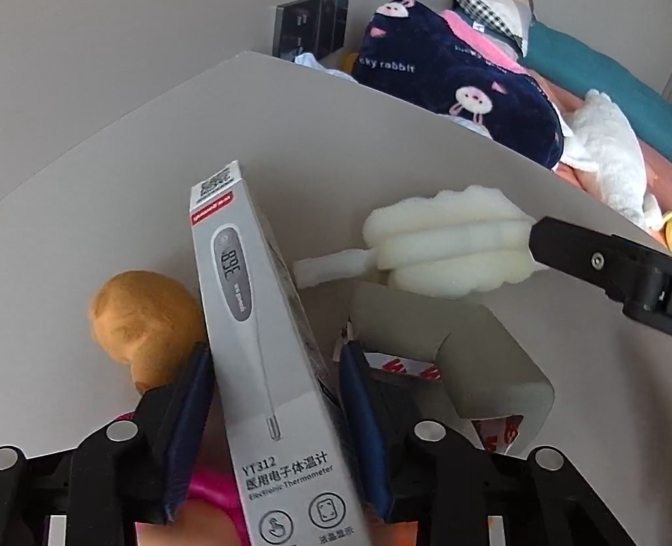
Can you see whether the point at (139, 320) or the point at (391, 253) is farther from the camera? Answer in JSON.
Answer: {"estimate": "point at (391, 253)"}
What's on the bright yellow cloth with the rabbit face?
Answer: That cloth is navy blue, not yellow.
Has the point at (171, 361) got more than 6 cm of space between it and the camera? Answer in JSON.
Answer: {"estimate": true}
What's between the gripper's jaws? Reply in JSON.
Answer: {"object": "electronic thermometer box"}
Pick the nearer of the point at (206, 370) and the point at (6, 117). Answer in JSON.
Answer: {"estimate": "point at (206, 370)"}
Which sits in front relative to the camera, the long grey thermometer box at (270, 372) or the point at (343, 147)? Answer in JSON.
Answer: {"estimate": "long grey thermometer box at (270, 372)"}
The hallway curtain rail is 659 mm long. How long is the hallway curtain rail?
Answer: 659 mm
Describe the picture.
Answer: A black gripper holds a boxed thermometer over a grey surface with an open box, a cream leaf-shaped item and an orange-brown lumpy object, while soft toys and fabrics lie in the background.
